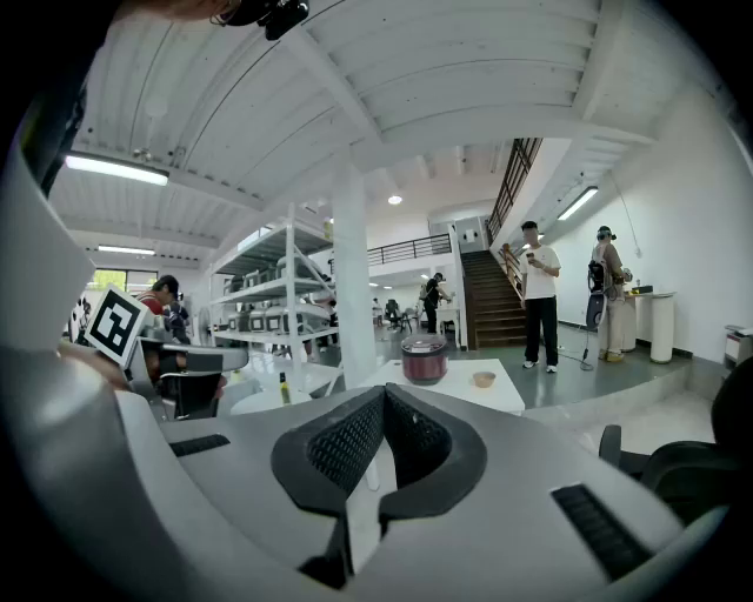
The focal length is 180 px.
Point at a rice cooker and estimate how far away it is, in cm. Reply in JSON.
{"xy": [424, 359], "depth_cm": 81.7}
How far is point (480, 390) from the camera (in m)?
0.73
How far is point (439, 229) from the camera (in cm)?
720.1
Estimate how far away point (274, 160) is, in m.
1.52
